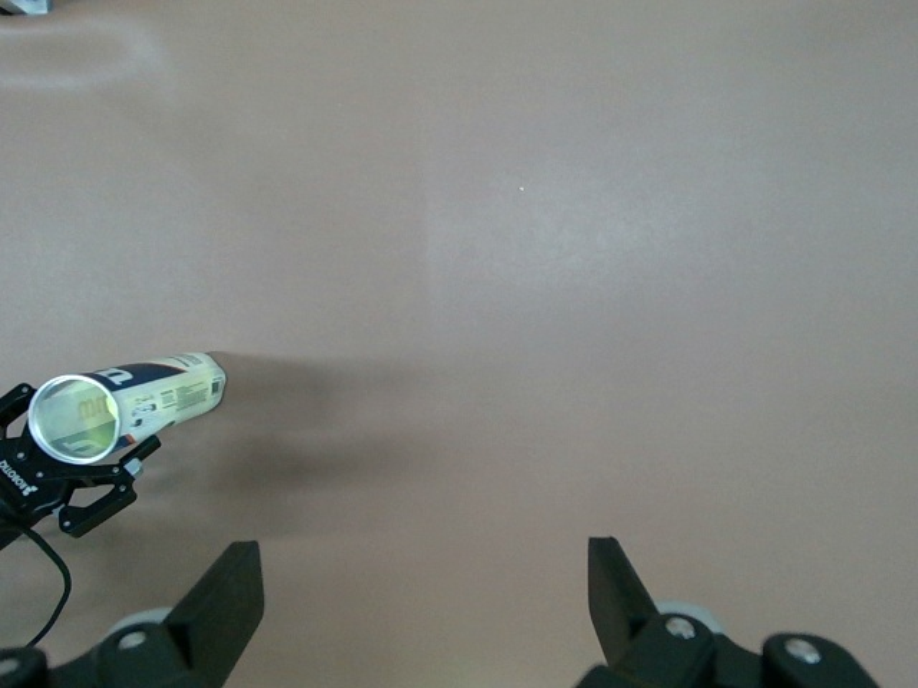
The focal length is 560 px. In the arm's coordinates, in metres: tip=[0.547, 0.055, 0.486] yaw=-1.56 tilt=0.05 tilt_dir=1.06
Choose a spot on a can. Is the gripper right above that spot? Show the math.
Can: pixel (88, 416)
Going straight down, the gripper lands at: (468, 360)
Offset right in the image ≈ -0.296 m
Offset up in the image ≈ -0.015 m
Image right, in the arm's axes = (cos(yaw), sin(yaw)) = (cos(-1.56), sin(-1.56)) = (0.011, -1.000)
Image up, in the arm's axes = (-sin(yaw), cos(yaw)) = (1.000, 0.011)
Move = offset right * image right + offset up * image up = -0.296 * (0.011, -1.000) + (-0.015) * (1.000, 0.011) = (-0.018, 0.296) m
New position = tip + move = (0.547, 0.055) + (-0.018, 0.296) = (0.529, 0.351) m
Length of the move = sqrt((-0.018)^2 + 0.296^2) = 0.297 m
Lined up (within 0.02 m)? 0.297 >= 0.02, so no
